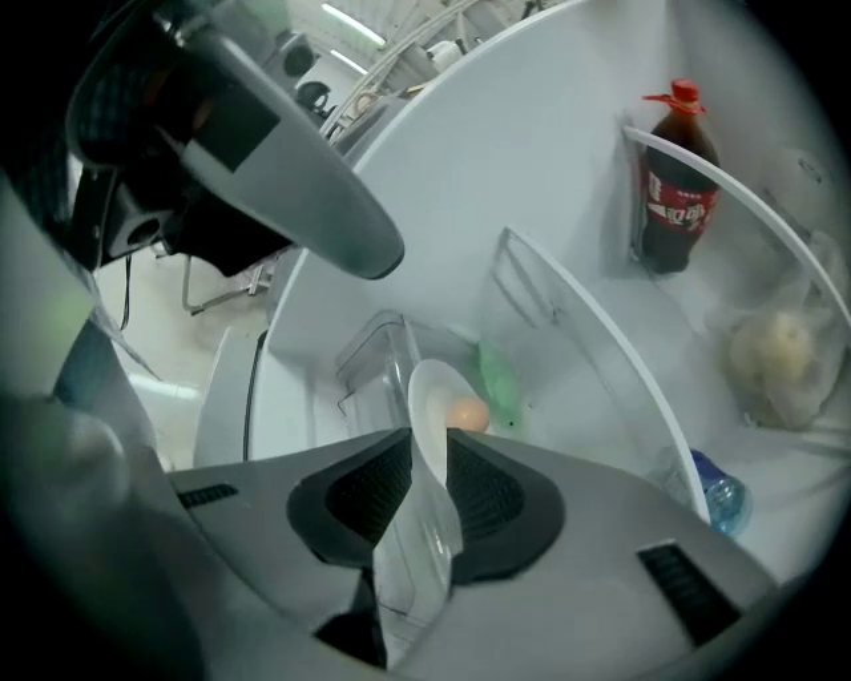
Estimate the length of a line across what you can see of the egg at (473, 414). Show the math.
Physical size ≈ 3.9 cm
Opposite edges: (448, 411), (488, 416)
Size in pixels = √((488 - 448)² + (416 - 411)²) = 40 px
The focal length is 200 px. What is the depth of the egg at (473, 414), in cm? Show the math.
Distance from the camera = focal length × physical size / size in pixels = 200 × 3.9 / 40 = 19.5 cm
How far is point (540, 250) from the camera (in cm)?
16.0
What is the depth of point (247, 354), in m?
0.250
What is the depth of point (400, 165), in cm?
12.8
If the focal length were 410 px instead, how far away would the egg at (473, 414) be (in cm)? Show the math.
Distance from the camera = focal length × physical size / size in pixels = 410 × 3.9 / 40 = 40.0 cm
